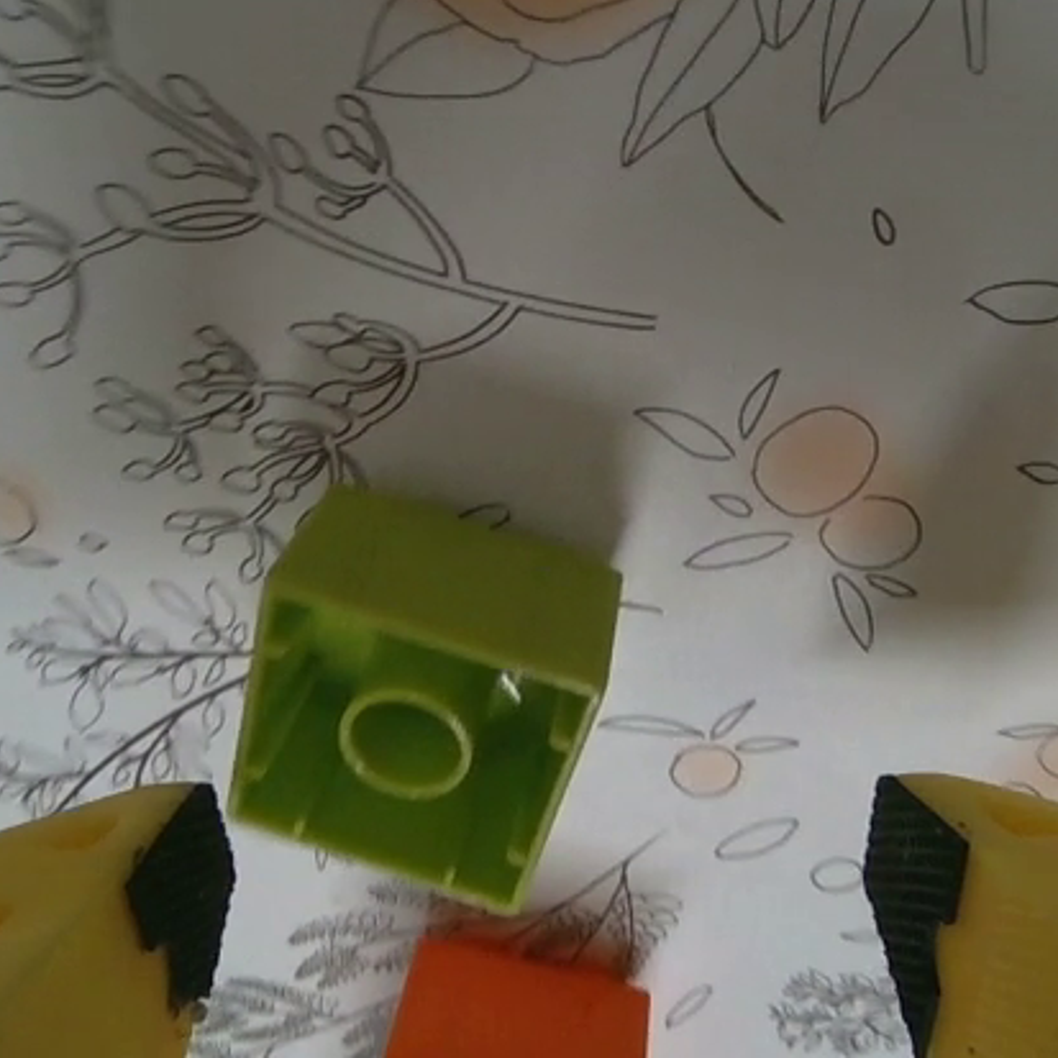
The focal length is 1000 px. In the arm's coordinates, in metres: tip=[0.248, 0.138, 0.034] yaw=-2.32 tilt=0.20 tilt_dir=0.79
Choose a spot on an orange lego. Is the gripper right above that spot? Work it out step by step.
Orange lego: at (518, 1008)
Going straight down, the gripper lands at: (554, 805)
Error right in the image ≈ -0.007 m
Error up in the image ≈ -0.047 m
Image right, in the arm's axes = (cos(yaw), sin(yaw)) = (cos(-2.32), sin(-2.32)) = (-0.681, -0.732)
Image up, in the arm's axes = (-sin(yaw), cos(yaw)) = (0.732, -0.681)
Move = error right · image right + error up · image up = -0.007 · (-0.681, -0.732) + (-0.047) · (0.732, -0.681) = (-0.030, 0.037) m
Target = tip + move = (0.248, 0.138) + (-0.030, 0.037) = (0.218, 0.175) m
Length of the move = √((-0.030)² + 0.037²) = 0.048 m
Lined up (within 0.02 m)? 0.048 ≥ 0.02, so no
